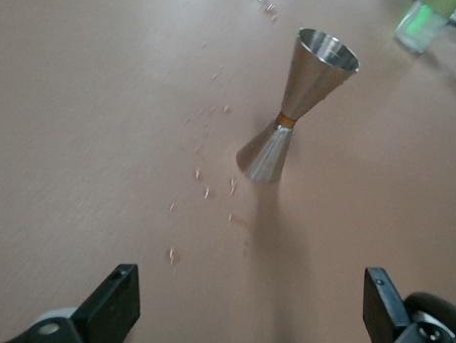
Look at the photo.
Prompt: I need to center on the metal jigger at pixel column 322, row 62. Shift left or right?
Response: Right

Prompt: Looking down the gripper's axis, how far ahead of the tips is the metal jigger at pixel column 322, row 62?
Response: 86 mm

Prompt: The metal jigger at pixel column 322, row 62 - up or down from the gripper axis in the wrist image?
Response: Up

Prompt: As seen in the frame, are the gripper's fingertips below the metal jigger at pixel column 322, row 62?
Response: Yes

